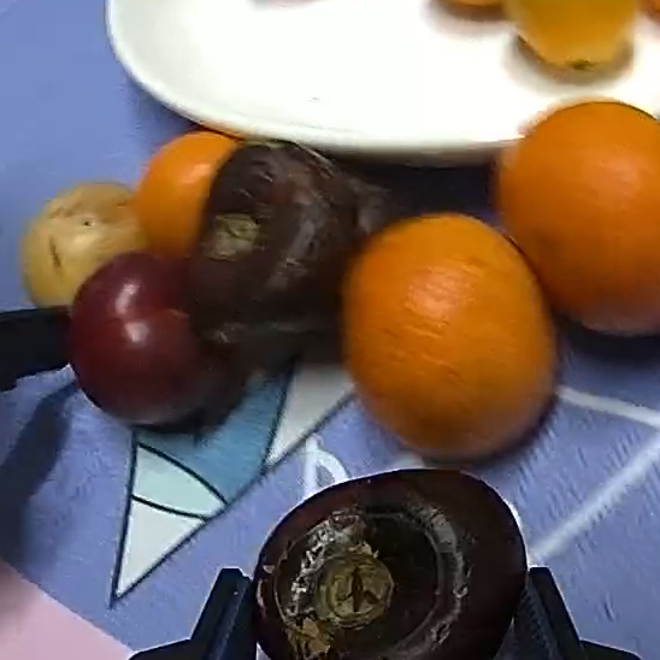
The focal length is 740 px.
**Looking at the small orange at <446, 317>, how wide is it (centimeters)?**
About 3.7 centimeters.

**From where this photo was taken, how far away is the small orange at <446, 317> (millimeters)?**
About 125 millimeters.

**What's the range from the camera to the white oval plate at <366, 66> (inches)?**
About 8.0 inches.

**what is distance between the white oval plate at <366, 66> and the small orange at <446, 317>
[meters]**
About 0.117 meters.

